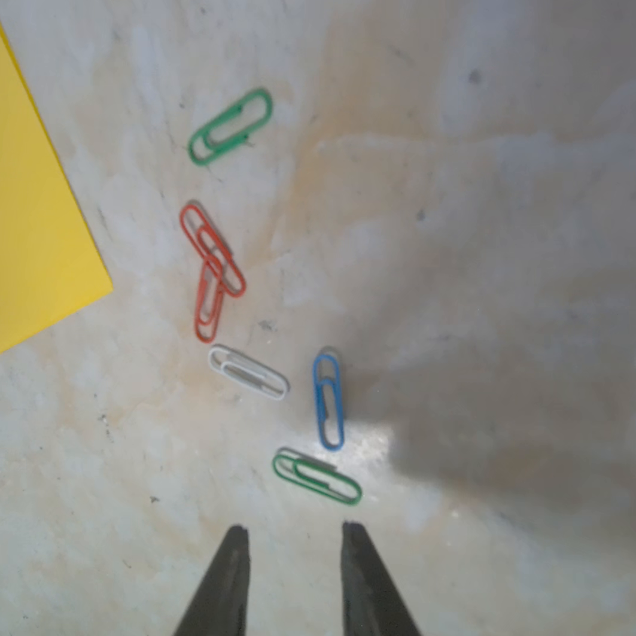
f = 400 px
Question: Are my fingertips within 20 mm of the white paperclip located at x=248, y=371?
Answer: no

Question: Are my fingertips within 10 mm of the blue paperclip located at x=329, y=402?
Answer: no

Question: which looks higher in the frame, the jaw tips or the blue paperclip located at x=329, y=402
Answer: the blue paperclip located at x=329, y=402

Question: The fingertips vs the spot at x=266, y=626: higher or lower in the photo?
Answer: higher

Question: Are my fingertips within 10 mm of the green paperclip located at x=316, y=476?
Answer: no

